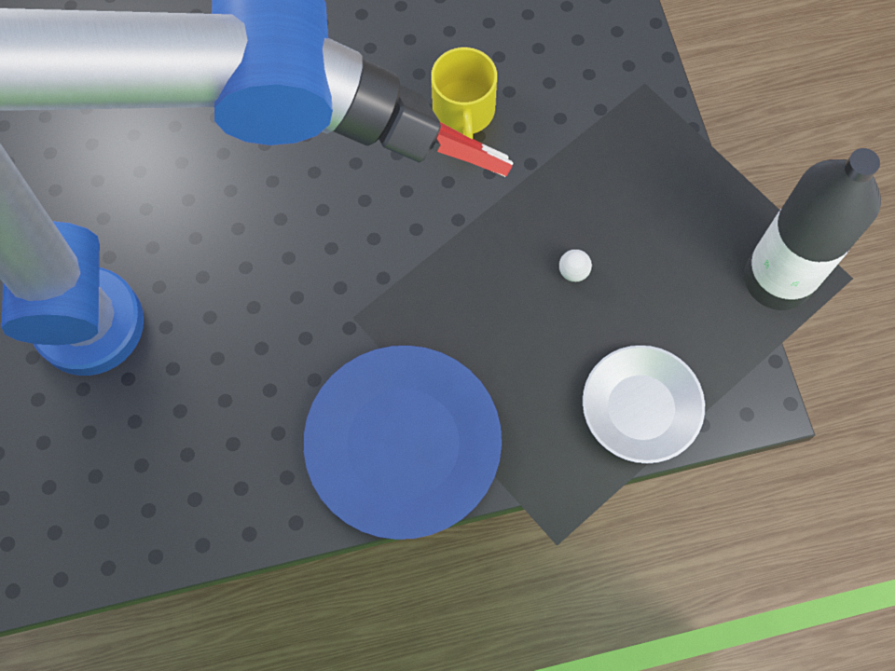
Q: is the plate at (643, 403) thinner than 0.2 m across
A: Yes.
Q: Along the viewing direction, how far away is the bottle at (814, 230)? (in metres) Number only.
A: 1.17
